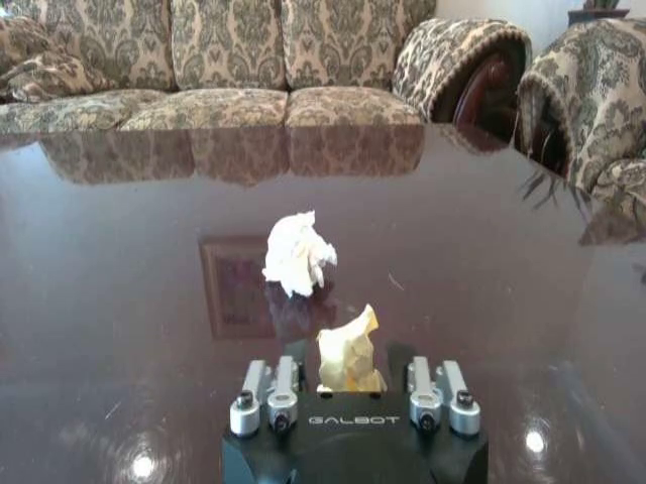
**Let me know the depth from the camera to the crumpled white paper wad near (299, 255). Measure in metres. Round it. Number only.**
0.30

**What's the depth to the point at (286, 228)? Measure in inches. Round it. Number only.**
12

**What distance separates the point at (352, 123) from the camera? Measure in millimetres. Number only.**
1133

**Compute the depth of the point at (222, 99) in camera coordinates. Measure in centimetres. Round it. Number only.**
123

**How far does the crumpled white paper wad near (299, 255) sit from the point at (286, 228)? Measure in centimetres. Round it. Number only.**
2

